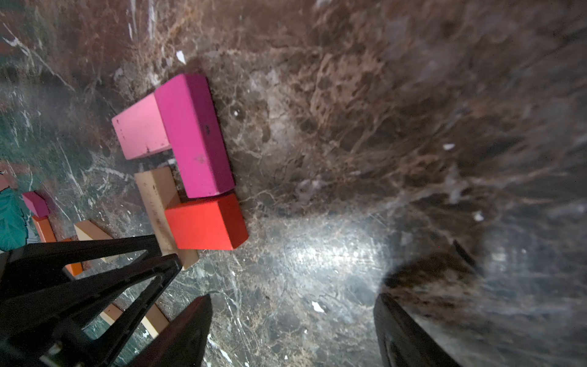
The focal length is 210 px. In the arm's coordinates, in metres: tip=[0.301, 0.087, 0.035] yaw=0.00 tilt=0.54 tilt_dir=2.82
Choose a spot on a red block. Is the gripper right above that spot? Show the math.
Red block: pixel (206, 222)
Going straight down, the gripper lands at: (313, 272)
Gap right in the image ≈ -0.064 m
Gap up in the image ≈ 0.021 m
Image right, in the arm's axes = (cos(yaw), sin(yaw)) = (cos(0.00), sin(0.00)) = (1.000, 0.000)
Image up, in the arm's axes = (-sin(yaw), cos(yaw)) = (0.000, 1.000)
Move = gap right * image right + gap up * image up = -0.064 * (1.000, 0.000) + 0.021 * (0.000, 1.000) = (-0.064, 0.021) m
New position = tip + move = (0.301, 0.087) + (-0.064, 0.021) = (0.237, 0.108) m
Distance to move = sqrt((-0.064)^2 + 0.021^2) = 0.067 m
Lined up (within 0.02 m)? 0.067 >= 0.02, so no
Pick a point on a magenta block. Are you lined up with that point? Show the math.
Magenta block: pixel (184, 98)
Going straight down, the gripper lands at: (313, 272)
Gap right in the image ≈ -0.067 m
Gap up in the image ≈ 0.086 m
Image right, in the arm's axes = (cos(yaw), sin(yaw)) = (cos(0.00), sin(0.00)) = (1.000, 0.000)
Image up, in the arm's axes = (-sin(yaw), cos(yaw)) = (0.000, 1.000)
Move = gap right * image right + gap up * image up = -0.067 * (1.000, 0.000) + 0.086 * (0.000, 1.000) = (-0.067, 0.086) m
New position = tip + move = (0.301, 0.087) + (-0.067, 0.086) = (0.234, 0.173) m
Distance to move = sqrt((-0.067)^2 + 0.086^2) = 0.109 m
Lined up (within 0.02 m)? 0.109 >= 0.02, so no
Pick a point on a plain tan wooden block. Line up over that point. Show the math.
Plain tan wooden block: pixel (88, 232)
Going straight down, the gripper lands at: (313, 272)
Gap right in the image ≈ -0.305 m
Gap up in the image ≈ -0.053 m (measured parallel to the ground, though from here the point appears above the landing spot)
Image right, in the arm's axes = (cos(yaw), sin(yaw)) = (cos(0.00), sin(0.00)) = (1.000, 0.000)
Image up, in the arm's axes = (-sin(yaw), cos(yaw)) = (0.000, 1.000)
Move = gap right * image right + gap up * image up = -0.305 * (1.000, 0.000) + (-0.053) * (0.000, 1.000) = (-0.305, -0.053) m
New position = tip + move = (0.301, 0.087) + (-0.305, -0.053) = (-0.004, 0.034) m
Distance to move = sqrt((-0.305)^2 + (-0.053)^2) = 0.310 m
Already lined up (within 0.02 m)? 0.310 >= 0.02, so no
